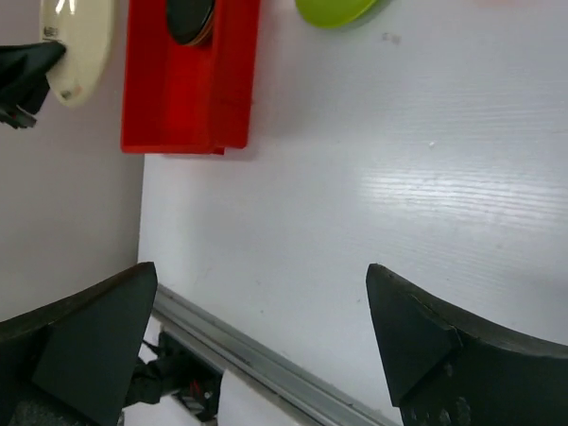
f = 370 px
Query: If I poke the cream plate located at (81, 24) on its right side, will it slide toward the centre of the photo?
Result: no
Query: Would nudging the camera rightward bring the cream plate located at (81, 24) closer to the middle of the view?
Result: no
